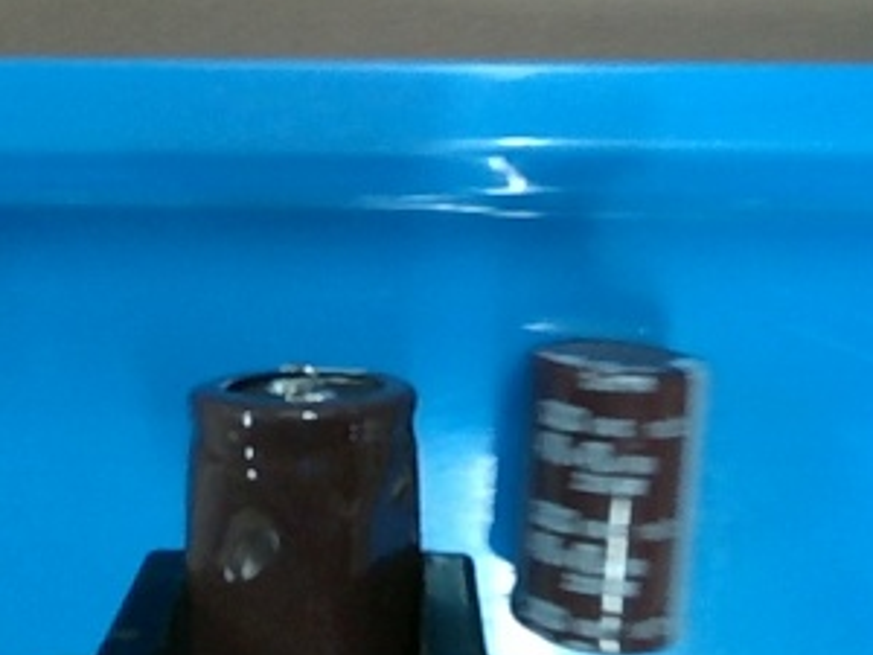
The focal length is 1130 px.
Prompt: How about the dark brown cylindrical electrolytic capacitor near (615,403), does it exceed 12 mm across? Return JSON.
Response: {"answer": true}

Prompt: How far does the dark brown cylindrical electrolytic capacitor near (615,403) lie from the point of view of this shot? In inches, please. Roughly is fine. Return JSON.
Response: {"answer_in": 7}

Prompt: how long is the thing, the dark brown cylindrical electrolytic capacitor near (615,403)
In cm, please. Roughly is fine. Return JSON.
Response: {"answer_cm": 5}

